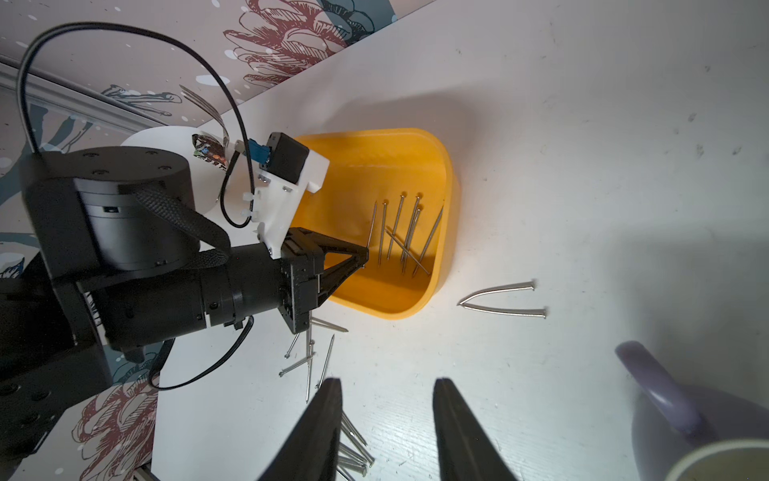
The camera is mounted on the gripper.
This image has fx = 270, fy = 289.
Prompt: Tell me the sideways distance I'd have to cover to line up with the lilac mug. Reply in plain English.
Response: 143 mm to the right to line up with the lilac mug.

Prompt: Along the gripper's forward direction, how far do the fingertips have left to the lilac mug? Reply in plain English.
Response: 11 mm from the fingertips.

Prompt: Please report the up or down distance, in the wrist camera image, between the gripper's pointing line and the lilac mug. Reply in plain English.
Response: Jog 41 mm down.

